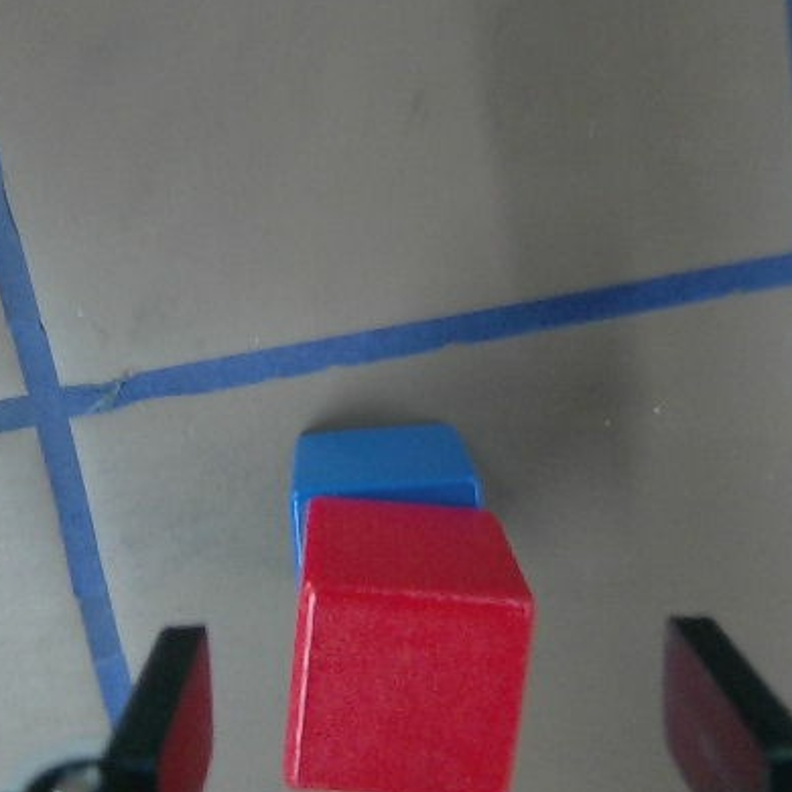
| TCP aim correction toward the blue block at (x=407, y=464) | left by 0.001 metres, up by 0.010 metres |
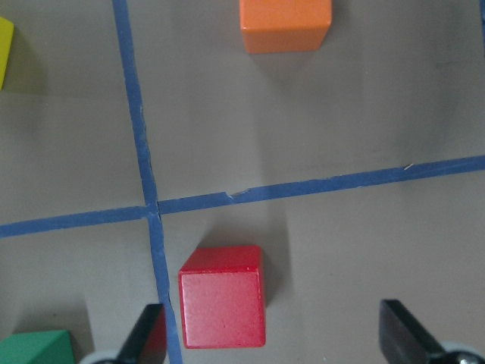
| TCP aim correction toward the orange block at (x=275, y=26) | right by 0.005 metres, up by 0.140 metres |
